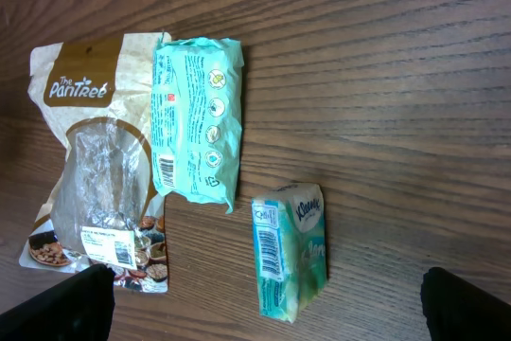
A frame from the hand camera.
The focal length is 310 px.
end effector lateral offset to the barcode at (269, 233)	4 mm to the left
measured fingertip distance to the soft green plastic snack packet at (197, 129)	149 mm
sensor-to-barcode at (269, 233) distance	175 mm
